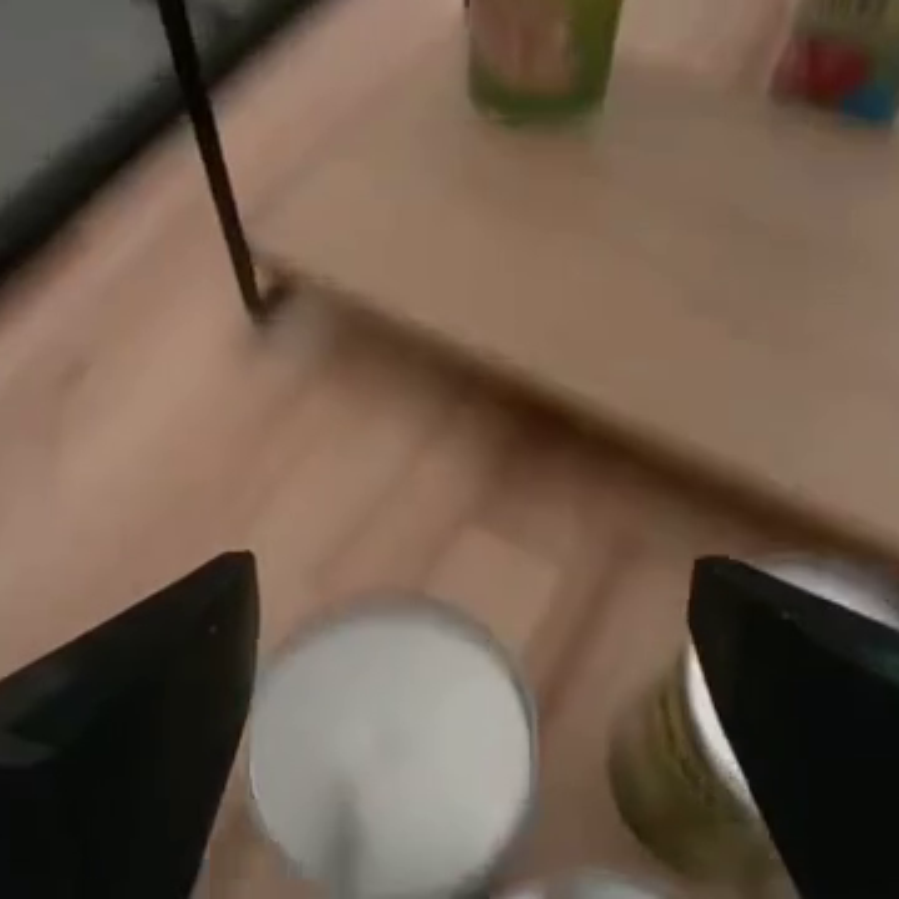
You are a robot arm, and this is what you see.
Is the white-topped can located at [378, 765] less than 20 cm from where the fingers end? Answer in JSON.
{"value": true}
